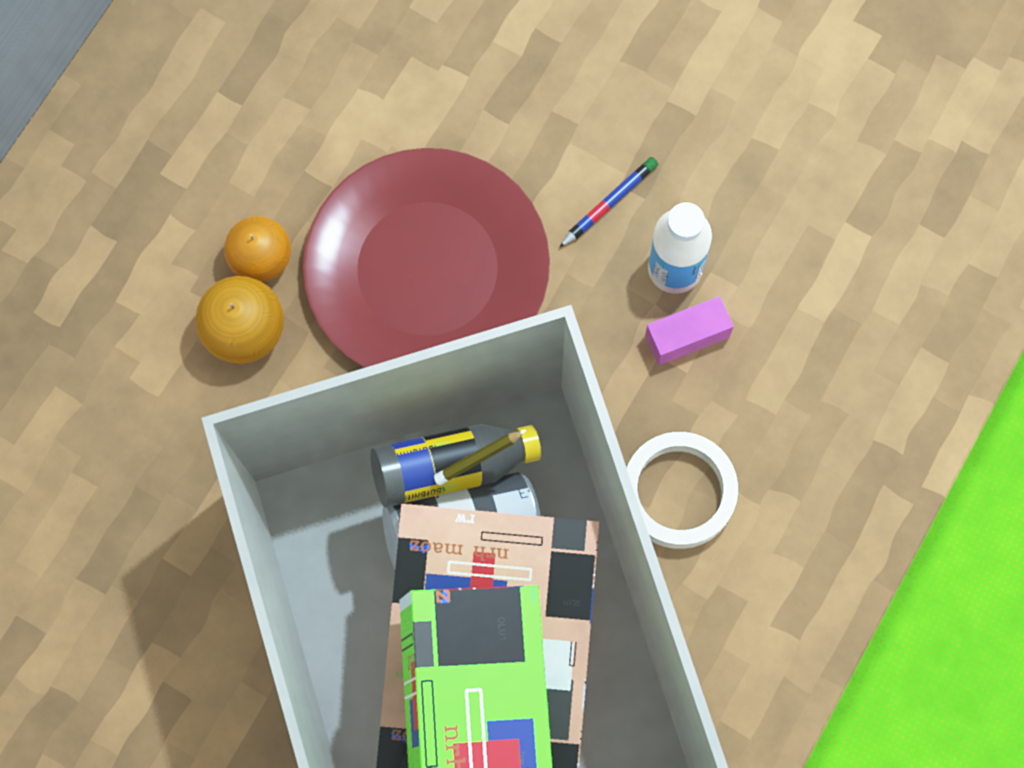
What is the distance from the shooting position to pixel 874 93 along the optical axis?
1692 millimetres

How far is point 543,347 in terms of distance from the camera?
147.6 centimetres

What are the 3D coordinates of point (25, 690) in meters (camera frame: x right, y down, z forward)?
(-0.421, 0.265, 1.559)

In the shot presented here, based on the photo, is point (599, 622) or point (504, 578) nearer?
point (504, 578)

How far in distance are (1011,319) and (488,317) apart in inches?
18.66

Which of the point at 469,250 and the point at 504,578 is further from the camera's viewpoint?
the point at 469,250

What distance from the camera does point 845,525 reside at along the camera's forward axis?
5.206 ft

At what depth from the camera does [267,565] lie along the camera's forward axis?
1.478 m

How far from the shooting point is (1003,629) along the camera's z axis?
2204 mm

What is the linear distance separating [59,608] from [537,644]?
47.1 cm

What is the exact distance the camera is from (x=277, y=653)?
1.347 metres

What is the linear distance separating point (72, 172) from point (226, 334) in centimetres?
25.0

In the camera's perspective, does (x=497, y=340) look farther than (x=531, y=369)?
No

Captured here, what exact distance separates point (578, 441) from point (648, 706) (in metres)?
0.240

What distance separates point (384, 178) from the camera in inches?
65.42

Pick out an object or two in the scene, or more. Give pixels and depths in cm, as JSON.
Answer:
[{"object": "pencil", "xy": [477, 457], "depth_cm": 143.8}, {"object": "marker", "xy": [610, 200], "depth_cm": 165.6}]

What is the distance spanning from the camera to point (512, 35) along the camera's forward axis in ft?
5.617

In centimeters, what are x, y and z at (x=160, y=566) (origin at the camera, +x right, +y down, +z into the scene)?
(-30.9, 16.0, 158.5)
